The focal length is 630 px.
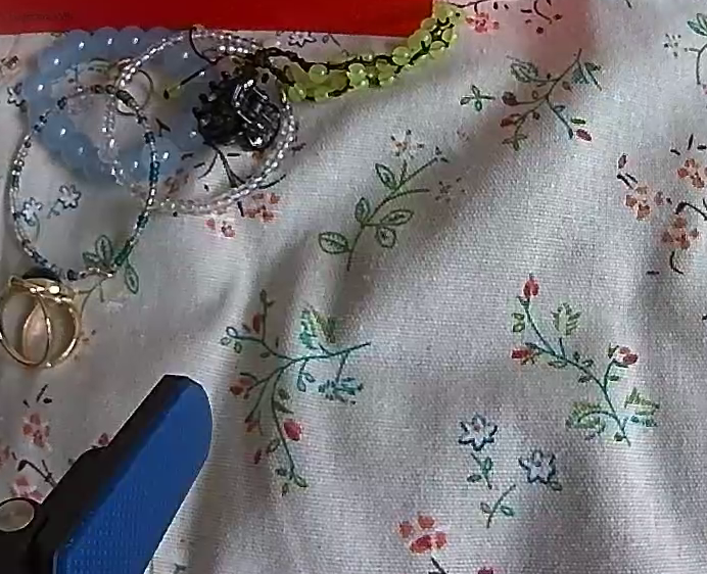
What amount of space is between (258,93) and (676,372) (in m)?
0.15

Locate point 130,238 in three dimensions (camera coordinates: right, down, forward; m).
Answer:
(-0.069, -0.013, 0.187)

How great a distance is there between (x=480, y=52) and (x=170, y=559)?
0.590 ft

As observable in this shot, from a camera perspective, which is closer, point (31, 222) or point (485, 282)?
point (485, 282)

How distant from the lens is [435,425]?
0.16 meters

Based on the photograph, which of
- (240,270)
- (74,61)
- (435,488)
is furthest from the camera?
(74,61)

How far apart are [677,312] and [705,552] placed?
7.0 cm

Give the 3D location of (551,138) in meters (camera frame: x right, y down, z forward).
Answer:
(0.057, -0.043, 0.175)

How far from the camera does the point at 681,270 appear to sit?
16.6 centimetres

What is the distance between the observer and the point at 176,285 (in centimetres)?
18.1

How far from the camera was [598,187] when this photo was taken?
0.17m

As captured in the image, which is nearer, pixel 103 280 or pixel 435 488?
pixel 435 488

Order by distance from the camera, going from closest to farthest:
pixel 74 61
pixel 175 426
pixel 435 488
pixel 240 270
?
pixel 175 426 < pixel 435 488 < pixel 240 270 < pixel 74 61

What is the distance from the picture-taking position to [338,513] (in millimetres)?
155

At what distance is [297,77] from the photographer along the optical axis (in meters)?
0.19

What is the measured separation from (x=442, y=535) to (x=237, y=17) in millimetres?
170

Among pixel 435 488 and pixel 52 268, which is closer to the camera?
pixel 435 488

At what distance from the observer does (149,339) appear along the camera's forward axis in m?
0.18

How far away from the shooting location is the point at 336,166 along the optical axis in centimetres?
18.5

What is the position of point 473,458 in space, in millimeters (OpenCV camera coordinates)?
(30, 45, 157)

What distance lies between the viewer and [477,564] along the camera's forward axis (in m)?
0.15

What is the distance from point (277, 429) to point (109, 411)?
0.05 metres

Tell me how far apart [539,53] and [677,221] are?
71 mm
